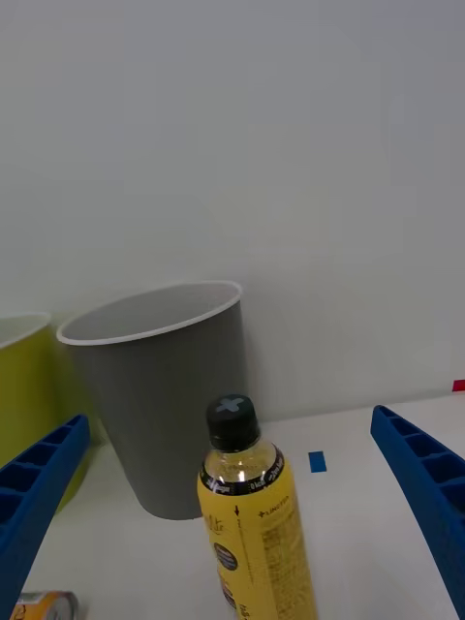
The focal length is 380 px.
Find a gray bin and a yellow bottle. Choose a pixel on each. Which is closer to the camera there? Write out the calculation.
Gray bin: pixel (152, 375), depth ≈ 34.9 cm
Yellow bottle: pixel (247, 498), depth ≈ 21.6 cm
Compare the depths: 21.6 < 34.9
Closer to the camera: yellow bottle
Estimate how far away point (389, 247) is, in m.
0.485
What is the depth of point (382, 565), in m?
0.327
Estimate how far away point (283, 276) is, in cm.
49.9
